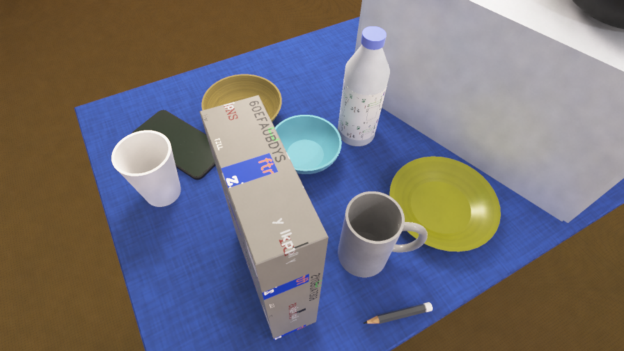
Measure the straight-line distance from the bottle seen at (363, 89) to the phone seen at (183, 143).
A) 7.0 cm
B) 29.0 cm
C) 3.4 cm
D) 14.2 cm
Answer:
B
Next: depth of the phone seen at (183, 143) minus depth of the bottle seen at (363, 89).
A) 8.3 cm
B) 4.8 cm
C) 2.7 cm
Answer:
A
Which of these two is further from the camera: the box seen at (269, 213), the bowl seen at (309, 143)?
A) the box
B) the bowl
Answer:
B
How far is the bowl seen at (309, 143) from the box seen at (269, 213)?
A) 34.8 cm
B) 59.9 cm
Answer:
A
